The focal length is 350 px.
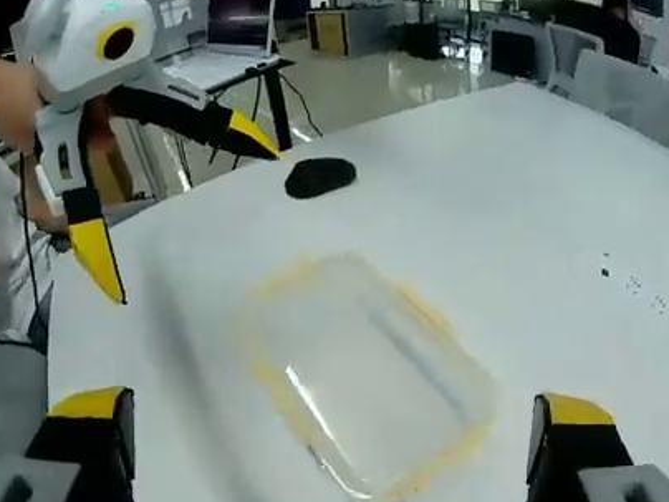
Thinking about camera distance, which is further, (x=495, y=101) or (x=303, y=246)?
(x=495, y=101)

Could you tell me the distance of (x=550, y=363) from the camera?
25.1 cm

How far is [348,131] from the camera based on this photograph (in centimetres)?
62.6

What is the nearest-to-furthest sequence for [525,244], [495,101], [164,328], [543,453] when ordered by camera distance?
[543,453]
[164,328]
[525,244]
[495,101]

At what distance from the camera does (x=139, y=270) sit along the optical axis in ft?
1.29

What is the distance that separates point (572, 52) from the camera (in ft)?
3.99

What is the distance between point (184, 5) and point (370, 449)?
538.6cm

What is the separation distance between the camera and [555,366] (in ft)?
0.81

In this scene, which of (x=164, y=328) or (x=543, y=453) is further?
(x=164, y=328)

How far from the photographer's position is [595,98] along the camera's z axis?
67.4 centimetres

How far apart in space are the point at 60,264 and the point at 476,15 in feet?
16.49

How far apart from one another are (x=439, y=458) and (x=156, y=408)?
236mm

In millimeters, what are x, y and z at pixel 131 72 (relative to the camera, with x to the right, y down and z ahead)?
(-140, -121, 187)

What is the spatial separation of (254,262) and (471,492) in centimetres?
31.4

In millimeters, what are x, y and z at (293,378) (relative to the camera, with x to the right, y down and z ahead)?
(-33, 107, 277)

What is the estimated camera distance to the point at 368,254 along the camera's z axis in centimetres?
37.8

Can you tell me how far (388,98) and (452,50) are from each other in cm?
208.5

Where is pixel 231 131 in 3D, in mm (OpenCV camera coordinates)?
(-77, -88, 241)

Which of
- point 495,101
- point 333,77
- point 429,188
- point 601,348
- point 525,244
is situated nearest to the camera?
point 601,348

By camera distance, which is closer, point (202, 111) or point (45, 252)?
point (202, 111)

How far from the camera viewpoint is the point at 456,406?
0.24 meters

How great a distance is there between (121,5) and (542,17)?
14.499 feet

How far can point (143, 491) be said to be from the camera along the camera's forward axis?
199mm
